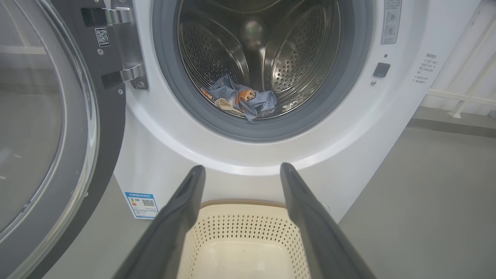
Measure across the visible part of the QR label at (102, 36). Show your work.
Physical span: about 2.0 cm
Edge pixels: (100, 28), (105, 46)
Span in the image = sqrt((105 - 100)^2 + (46 - 28)^2) = 19 px
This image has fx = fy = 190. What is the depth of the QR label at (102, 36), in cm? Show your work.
Depth = focal length * physical span / span in the image = 190 * 2.0 / 19 = 20.0 cm
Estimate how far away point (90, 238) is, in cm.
44.5
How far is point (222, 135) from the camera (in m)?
0.364
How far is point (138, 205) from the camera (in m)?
0.446
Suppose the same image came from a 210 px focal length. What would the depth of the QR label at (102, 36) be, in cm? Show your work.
Depth = focal length * physical span / span in the image = 210 * 2.0 / 19 = 22.1 cm
